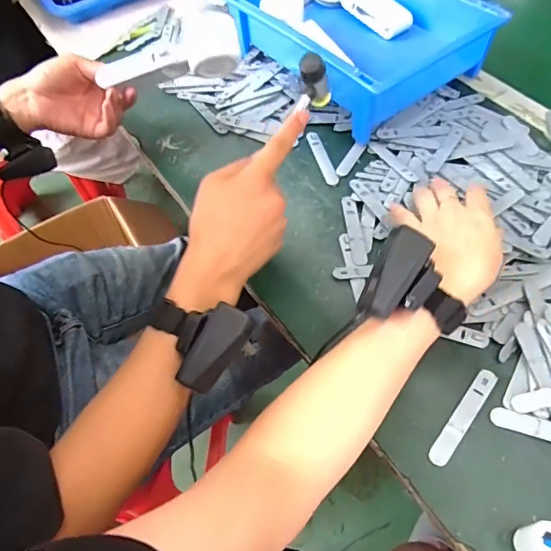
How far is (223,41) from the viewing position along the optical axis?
507 millimetres

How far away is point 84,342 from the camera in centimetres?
58.5

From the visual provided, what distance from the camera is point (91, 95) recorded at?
0.56 m

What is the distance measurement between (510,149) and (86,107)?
0.52 meters

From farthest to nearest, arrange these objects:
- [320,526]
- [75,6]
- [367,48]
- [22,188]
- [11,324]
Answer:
1. [22,188]
2. [320,526]
3. [75,6]
4. [367,48]
5. [11,324]

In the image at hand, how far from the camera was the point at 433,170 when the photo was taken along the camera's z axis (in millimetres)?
526

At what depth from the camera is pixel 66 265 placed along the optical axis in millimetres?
664

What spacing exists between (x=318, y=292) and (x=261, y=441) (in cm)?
18.4

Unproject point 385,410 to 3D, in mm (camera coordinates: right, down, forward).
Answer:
(87, 107, 357)

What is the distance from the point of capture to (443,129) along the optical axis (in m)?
0.57

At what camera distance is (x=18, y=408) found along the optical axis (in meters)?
0.47

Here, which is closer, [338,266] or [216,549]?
[216,549]

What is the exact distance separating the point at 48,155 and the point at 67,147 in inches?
19.79

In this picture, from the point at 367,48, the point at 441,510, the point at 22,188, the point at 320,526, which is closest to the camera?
the point at 441,510

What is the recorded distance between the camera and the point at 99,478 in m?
0.31

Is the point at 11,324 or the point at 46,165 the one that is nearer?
the point at 11,324

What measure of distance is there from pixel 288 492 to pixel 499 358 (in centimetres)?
23.2

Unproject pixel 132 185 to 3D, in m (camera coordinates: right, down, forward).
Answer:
(-0.486, -0.307, 1.521)

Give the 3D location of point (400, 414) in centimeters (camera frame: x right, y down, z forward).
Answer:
(10.7, 11.9, 38.5)

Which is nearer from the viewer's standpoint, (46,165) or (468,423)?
(468,423)

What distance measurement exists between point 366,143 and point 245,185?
242 millimetres

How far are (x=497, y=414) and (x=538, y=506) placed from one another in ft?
0.23

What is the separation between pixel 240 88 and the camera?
2.125 feet
